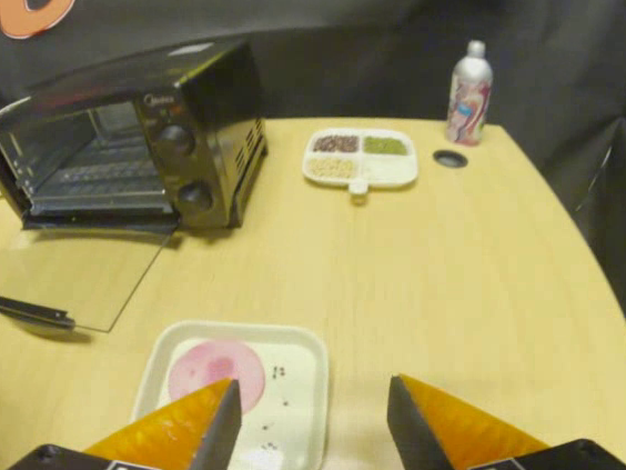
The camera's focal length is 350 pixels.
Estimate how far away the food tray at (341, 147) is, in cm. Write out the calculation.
Physical size ≈ 15.9 cm
Edges: (302, 160), (417, 163)
Size in the image = √((417 - 302)² + (163 - 160)²) = 115 px
Depth = focal length · physical size / size in the image = 350 · 15.9 / 115 = 48.4 cm
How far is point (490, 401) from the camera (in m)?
0.220
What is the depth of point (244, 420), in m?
0.231
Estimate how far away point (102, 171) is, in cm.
46.3
